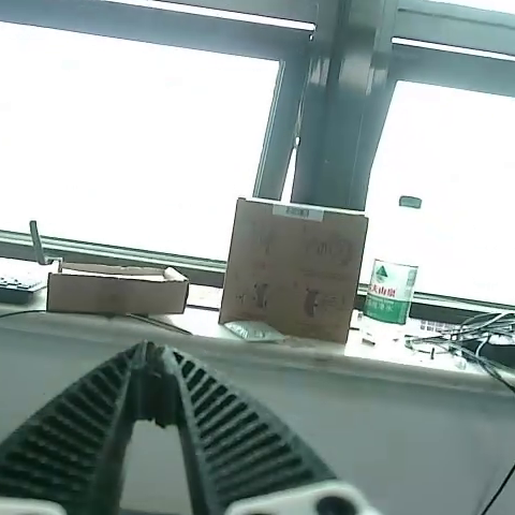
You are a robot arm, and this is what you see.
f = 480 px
The real-world width of the cardboard box at 296,269 is close to 0.17m.
Of the flat box at 113,290 and the green bottle at 385,292, the one farther from the camera is the green bottle.
The z-distance from the camera to the cardboard box at 296,269 is 0.64m.
